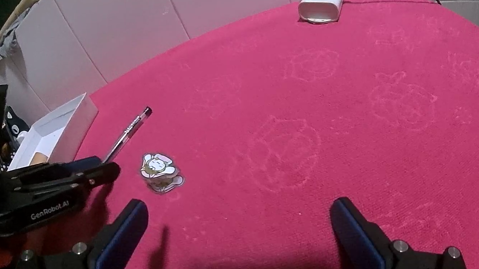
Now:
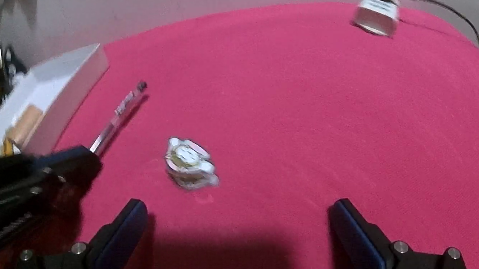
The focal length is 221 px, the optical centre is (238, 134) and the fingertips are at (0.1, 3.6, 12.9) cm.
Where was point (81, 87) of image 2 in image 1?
[77, 133]
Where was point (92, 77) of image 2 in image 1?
[85, 123]
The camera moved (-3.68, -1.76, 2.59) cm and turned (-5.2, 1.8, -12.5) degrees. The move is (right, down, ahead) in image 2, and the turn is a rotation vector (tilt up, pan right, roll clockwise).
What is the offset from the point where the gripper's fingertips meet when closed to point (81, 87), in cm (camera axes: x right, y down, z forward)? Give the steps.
In image 1: (77, 133)
Lens distortion: too large to triangulate
Estimated depth: about 22.3 cm
Right of the camera: about -19.9 cm
Down from the camera: about -5.9 cm
Offset = (right, down, depth) - fingertips = (-19.9, -5.9, 22.3) - (0.1, 3.6, 12.9) = (-20.0, -9.5, 9.4) cm
Between the fingers? no
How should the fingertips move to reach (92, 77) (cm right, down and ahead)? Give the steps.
In image 1: (85, 123)
Lens distortion: too large to triangulate
Estimated depth: about 24.2 cm
Right of the camera: about -19.6 cm
Down from the camera: about -7.7 cm
Offset = (right, down, depth) - fingertips = (-19.6, -7.7, 24.2) - (0.1, 3.6, 12.9) = (-19.7, -11.3, 11.3) cm
Between the fingers? no
